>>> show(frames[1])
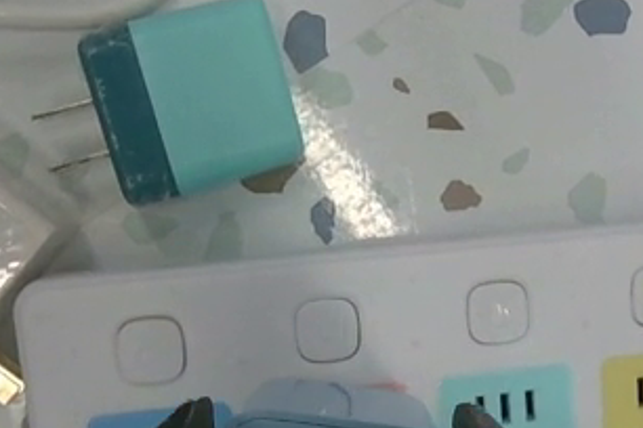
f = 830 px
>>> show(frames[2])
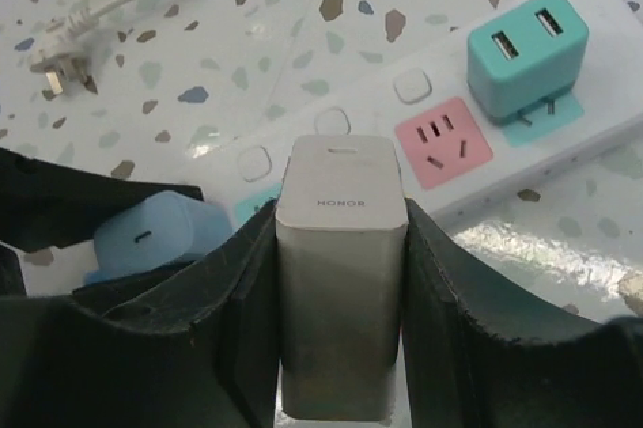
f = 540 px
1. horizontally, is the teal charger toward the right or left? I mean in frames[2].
Right.
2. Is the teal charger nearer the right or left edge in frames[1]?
Left.
